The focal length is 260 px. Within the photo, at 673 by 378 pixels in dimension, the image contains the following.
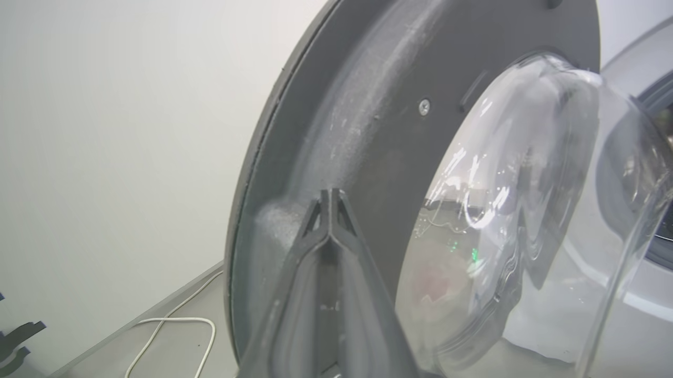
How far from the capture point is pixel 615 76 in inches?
13.20

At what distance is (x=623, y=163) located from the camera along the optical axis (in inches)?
14.35

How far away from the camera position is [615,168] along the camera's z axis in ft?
1.219

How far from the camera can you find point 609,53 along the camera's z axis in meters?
0.325

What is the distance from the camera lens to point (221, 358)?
25.69 inches

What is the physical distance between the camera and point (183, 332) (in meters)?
0.735

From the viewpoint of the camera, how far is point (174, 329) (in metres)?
0.743

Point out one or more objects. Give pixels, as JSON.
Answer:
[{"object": "wall", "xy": [105, 132]}, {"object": "white cable", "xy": [167, 318]}]
